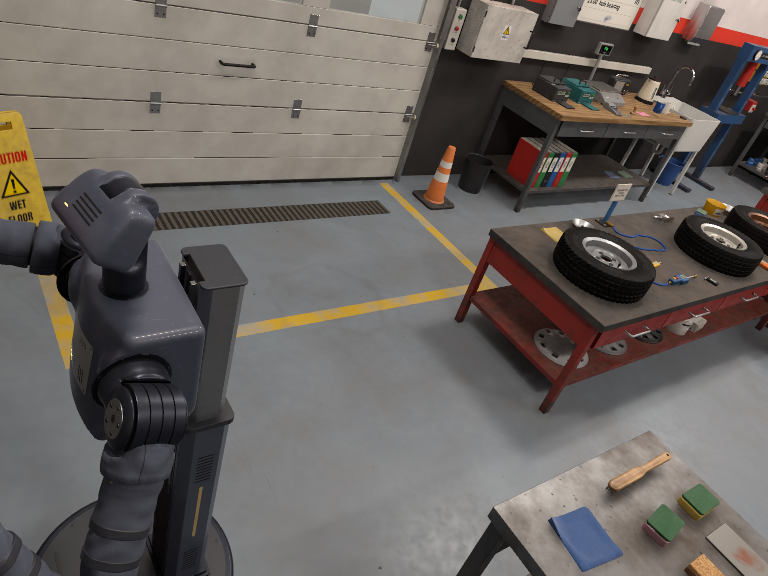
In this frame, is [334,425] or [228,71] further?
[228,71]

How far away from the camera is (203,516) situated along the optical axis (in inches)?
58.57

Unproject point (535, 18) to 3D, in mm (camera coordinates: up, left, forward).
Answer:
(1980, -1113, 4370)

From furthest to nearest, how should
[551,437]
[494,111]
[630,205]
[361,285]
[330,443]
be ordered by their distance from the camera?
[630,205], [494,111], [361,285], [551,437], [330,443]

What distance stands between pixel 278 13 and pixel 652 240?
2590 mm

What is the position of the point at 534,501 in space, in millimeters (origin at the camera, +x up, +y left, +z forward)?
(-512, -361, 1425)

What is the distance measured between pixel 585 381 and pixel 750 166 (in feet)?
19.50

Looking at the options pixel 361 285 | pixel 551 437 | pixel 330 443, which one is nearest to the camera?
pixel 330 443

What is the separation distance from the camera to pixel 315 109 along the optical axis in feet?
13.09

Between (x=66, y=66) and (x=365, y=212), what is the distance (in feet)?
6.51

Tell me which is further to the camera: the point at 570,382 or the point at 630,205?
the point at 630,205

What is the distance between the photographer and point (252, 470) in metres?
2.29

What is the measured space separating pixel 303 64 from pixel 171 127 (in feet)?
2.96

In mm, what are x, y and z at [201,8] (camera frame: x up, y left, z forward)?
(1508, 985, 3210)

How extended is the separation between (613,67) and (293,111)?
321.0 centimetres

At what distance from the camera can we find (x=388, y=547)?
2182 mm

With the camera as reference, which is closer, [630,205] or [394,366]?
[394,366]

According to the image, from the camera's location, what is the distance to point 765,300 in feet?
14.60

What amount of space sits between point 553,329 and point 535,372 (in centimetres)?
25.5

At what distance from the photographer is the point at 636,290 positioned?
109.76 inches

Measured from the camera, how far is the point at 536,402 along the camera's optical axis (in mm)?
3063

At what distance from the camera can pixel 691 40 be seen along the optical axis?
18.697 feet

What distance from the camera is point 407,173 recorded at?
4.91 meters
